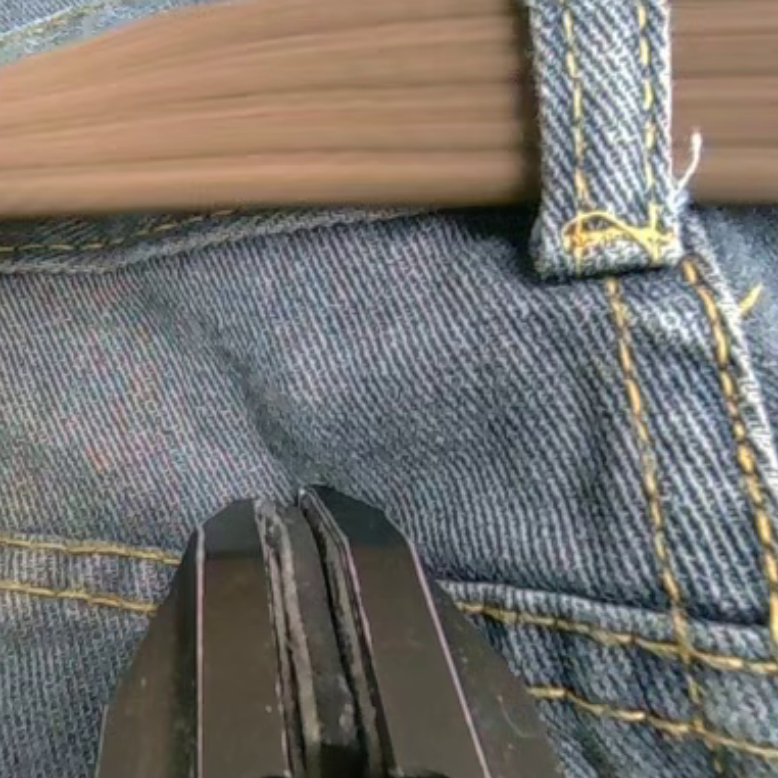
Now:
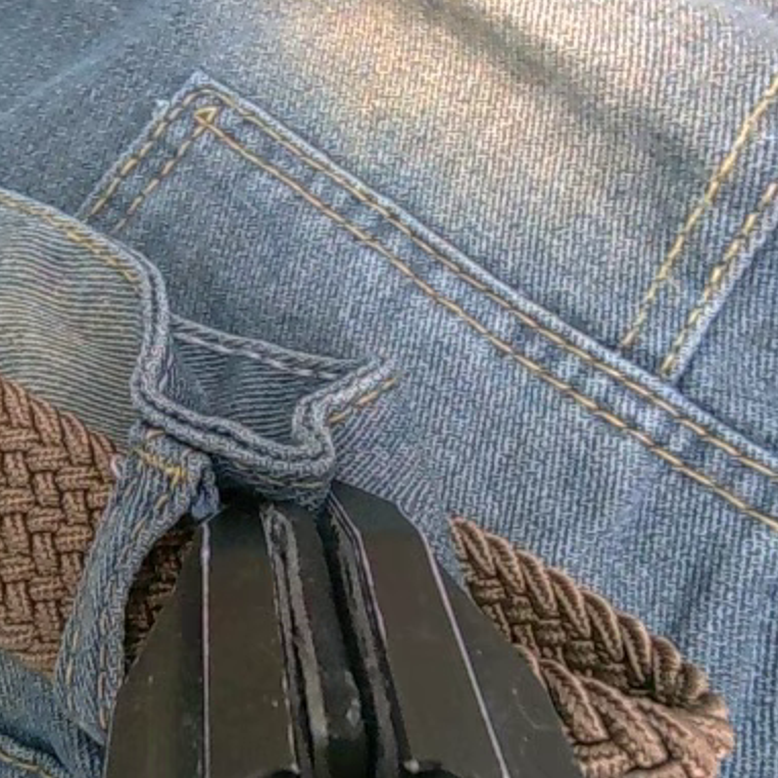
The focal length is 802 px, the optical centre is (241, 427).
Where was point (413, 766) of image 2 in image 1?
on the gripper
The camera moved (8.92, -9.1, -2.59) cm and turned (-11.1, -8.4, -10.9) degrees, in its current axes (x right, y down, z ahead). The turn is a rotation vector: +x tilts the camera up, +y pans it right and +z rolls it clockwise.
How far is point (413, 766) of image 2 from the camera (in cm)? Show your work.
Same point in image 1: it moves with the camera, so can't triangulate
Depth ≈ 5.6 cm
